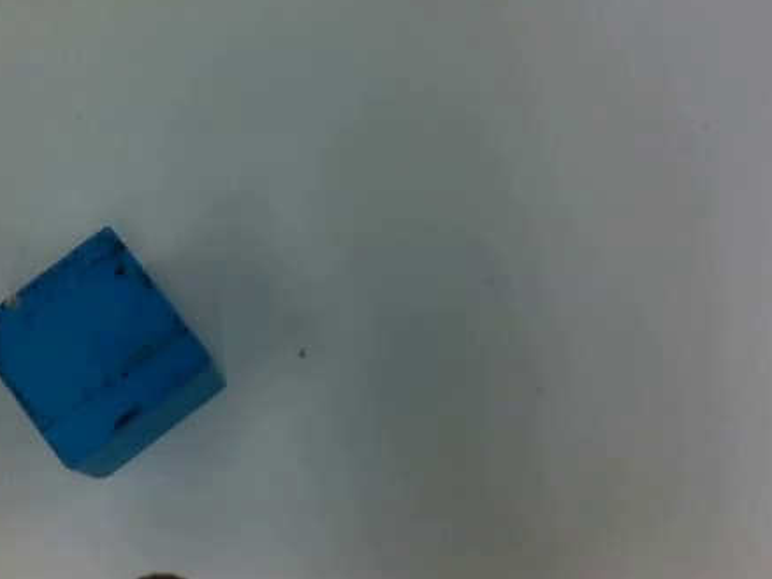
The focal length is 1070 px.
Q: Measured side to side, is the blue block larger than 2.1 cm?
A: Yep
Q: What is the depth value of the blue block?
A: 29.0 cm
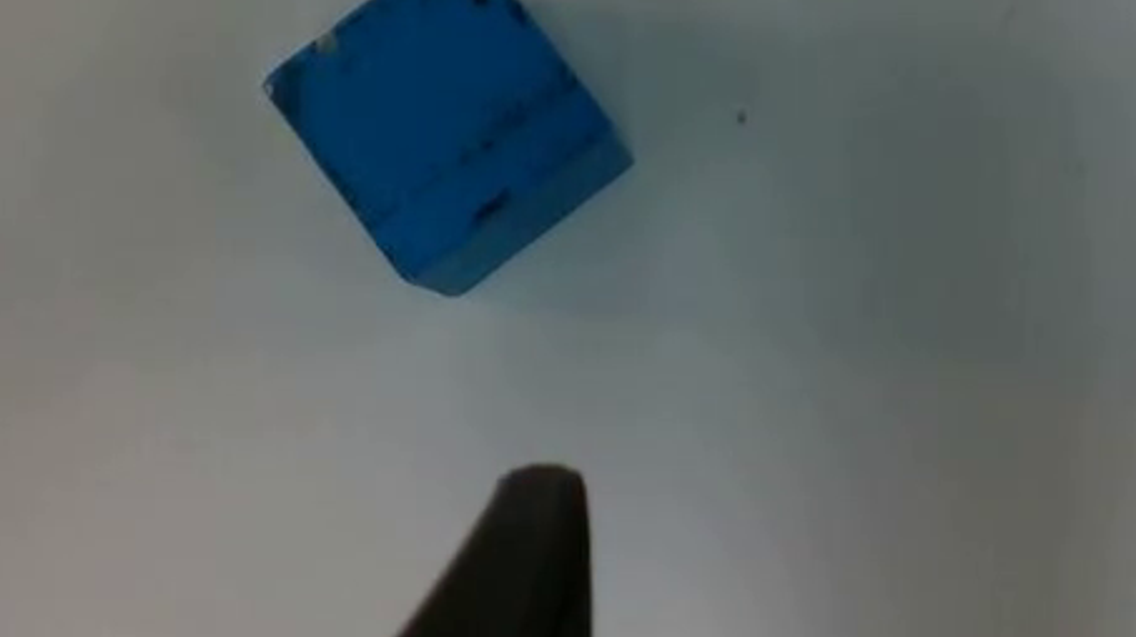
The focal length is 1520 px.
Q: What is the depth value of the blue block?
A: 28.8 cm
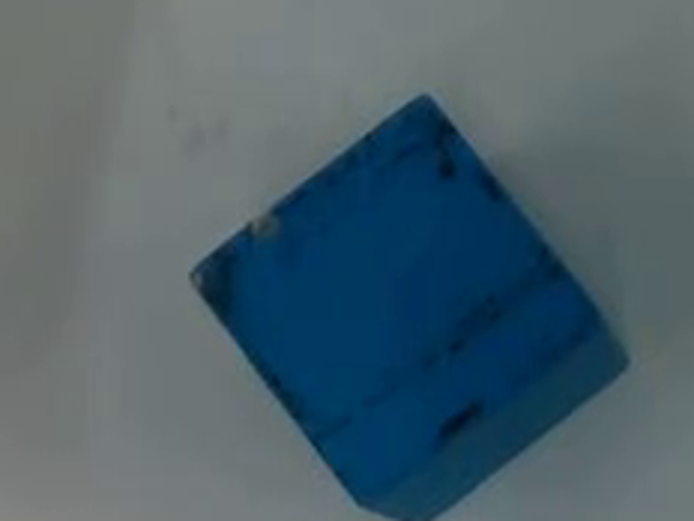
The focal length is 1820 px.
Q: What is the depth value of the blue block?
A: 28.9 cm
